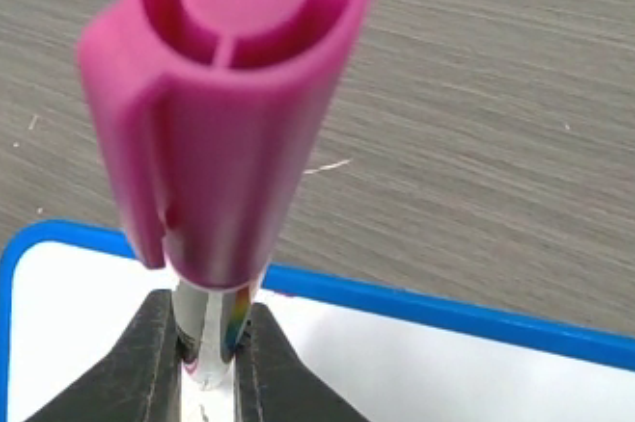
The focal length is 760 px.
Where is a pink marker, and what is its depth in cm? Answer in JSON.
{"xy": [213, 64], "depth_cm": 5.0}
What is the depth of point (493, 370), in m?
0.16
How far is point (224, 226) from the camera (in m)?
0.07
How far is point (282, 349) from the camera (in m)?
0.11
